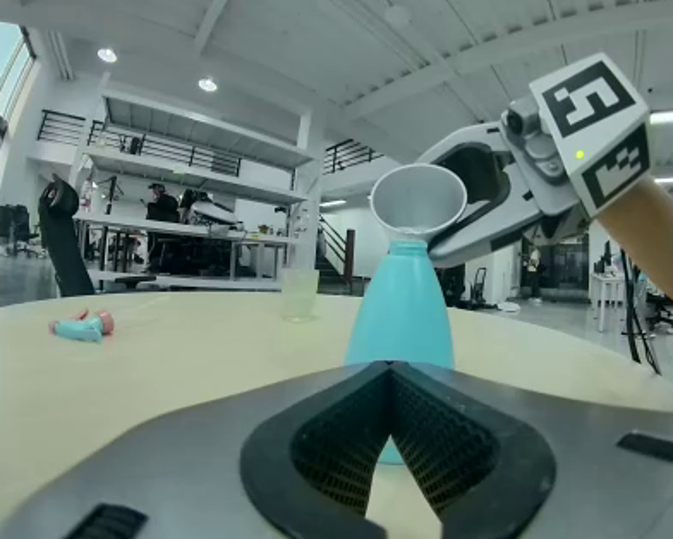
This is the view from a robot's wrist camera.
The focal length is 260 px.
What depth does the camera see the spot at [177, 47] at in m? No need to be exact. Format: JSON

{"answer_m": 1.9}

What depth does the camera see the spot at [502, 139] at in m? No need to be exact. Format: JSON

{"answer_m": 0.2}

What depth does the camera see the spot at [163, 136] at in m? No need to be exact. Format: JSON

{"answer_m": 2.1}

What depth does the camera see the spot at [400, 66] at in m? No need to be exact. Format: JSON

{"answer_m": 2.1}

What depth does the camera see the spot at [395, 199] at in m? No need to be exact. Format: JSON

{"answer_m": 0.2}

What depth does the camera see the spot at [433, 110] at in m? No need to be exact. Format: JSON

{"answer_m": 2.8}

Find the depth of the spot at [294, 253]. [m] No need to be exact. Format: JSON

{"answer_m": 2.8}

